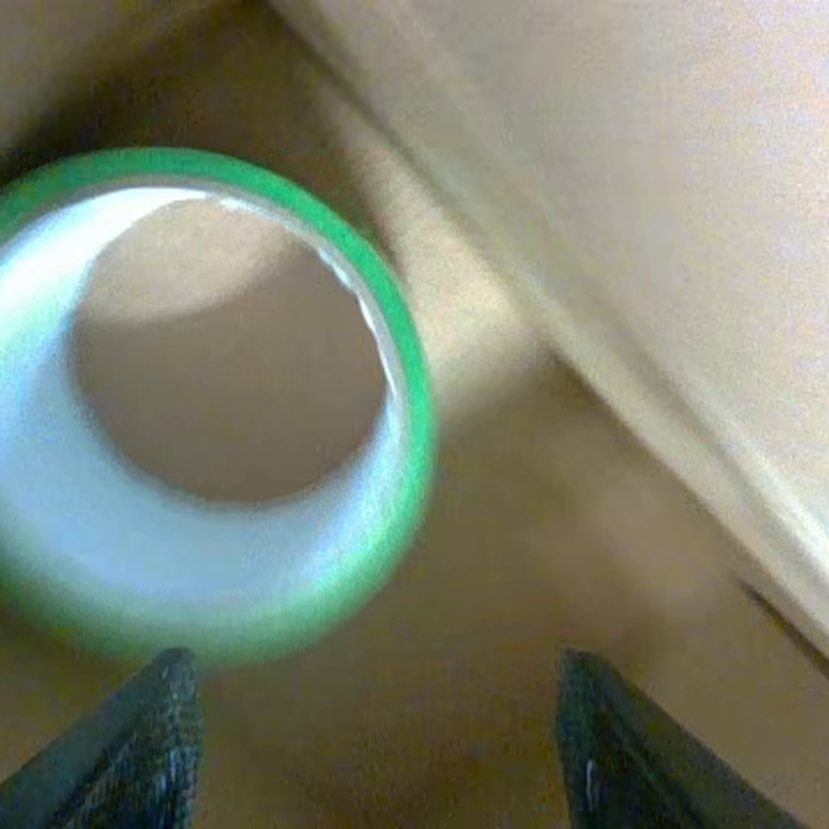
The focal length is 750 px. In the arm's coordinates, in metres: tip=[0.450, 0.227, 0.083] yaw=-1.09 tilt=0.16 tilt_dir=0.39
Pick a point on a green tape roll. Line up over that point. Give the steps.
Green tape roll: at (141, 567)
Spot straight below the gripper: (378, 462)
Gap right in the image ≈ -0.056 m
Gap up in the image ≈ -0.023 m
Image right, in the arm's axes = (cos(yaw), sin(yaw)) = (cos(-1.09), sin(-1.09)) = (0.462, -0.887)
Image up, in the arm's axes = (-sin(yaw), cos(yaw)) = (0.887, 0.462)
Move = gap right × image right + gap up × image up = -0.056 × (0.462, -0.887) + (-0.023) × (0.887, 0.462) = (-0.046, 0.039) m
Goal = tip + move = (0.450, 0.227) + (-0.046, 0.039) = (0.404, 0.266) m
Length of the move = √((-0.046)² + 0.039²) = 0.060 m
Lined up before moving (within 0.02 m)? 0.060 ≥ 0.02, so no
